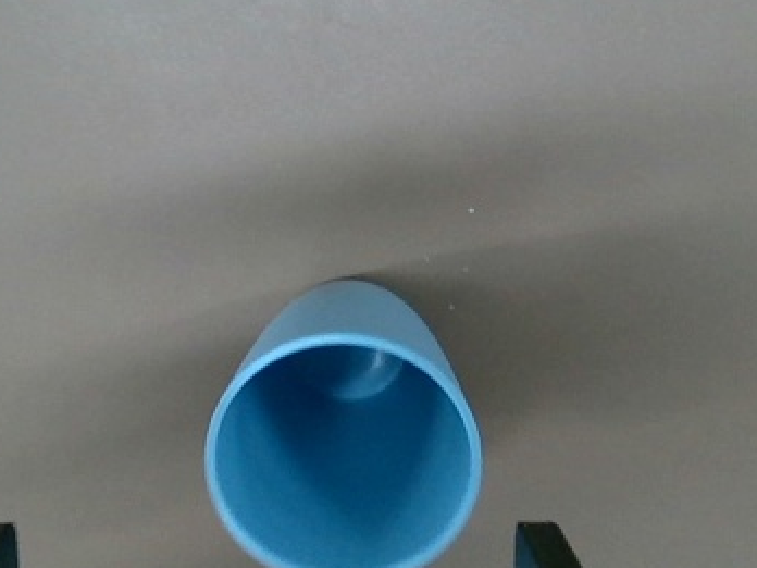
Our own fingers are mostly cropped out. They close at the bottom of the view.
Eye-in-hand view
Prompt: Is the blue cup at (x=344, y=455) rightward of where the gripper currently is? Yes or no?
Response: Yes

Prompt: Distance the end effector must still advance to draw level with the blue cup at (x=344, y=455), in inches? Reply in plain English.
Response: The approach-axis offset between the TCP and the blue cup at (x=344, y=455) is 5.9 in.

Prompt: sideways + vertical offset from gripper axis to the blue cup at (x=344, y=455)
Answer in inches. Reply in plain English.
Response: To line the gripper up with the blue cup at (x=344, y=455) in its own frame, it should move 0.7 in right and 1.5 in down.

